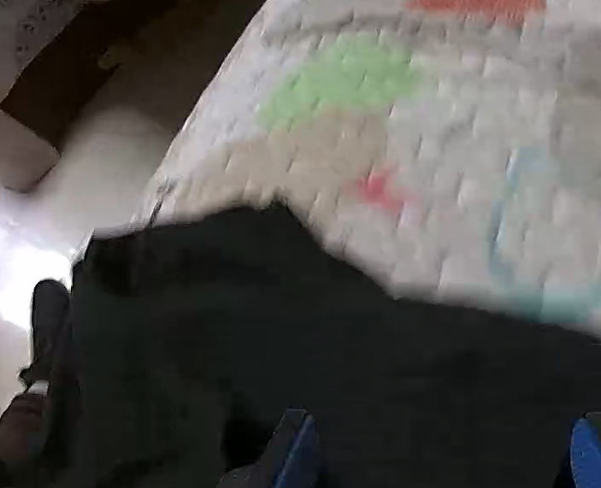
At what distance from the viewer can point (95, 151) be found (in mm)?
1096

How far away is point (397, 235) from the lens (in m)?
0.26

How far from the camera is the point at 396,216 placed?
26.6 centimetres

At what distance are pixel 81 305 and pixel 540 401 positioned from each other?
8.44 inches

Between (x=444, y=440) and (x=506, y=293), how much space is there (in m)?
0.08

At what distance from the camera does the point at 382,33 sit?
1.119 feet

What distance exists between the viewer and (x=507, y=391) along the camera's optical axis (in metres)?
0.18

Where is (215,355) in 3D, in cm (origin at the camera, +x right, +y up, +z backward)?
(-3.7, -4.6, -21.8)

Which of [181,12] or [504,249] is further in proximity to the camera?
[181,12]

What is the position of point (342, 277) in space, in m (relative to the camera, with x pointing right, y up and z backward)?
(0.019, -0.015, -0.241)

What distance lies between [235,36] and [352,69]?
0.87m

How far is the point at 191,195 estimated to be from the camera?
1.110 ft

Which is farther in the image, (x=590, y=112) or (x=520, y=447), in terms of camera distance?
(x=590, y=112)

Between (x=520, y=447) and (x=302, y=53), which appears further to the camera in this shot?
(x=302, y=53)

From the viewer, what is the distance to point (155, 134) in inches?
40.37

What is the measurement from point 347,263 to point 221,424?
0.10 m

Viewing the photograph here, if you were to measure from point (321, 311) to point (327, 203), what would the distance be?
0.08 metres

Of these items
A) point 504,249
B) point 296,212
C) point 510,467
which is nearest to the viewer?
point 510,467

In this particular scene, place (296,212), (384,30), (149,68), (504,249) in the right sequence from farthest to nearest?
(149,68), (384,30), (296,212), (504,249)

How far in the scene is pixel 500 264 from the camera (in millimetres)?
232

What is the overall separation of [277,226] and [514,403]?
0.467 feet

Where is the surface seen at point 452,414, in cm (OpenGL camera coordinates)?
(5.4, -6.3, -18.0)

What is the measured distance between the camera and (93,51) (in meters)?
1.19
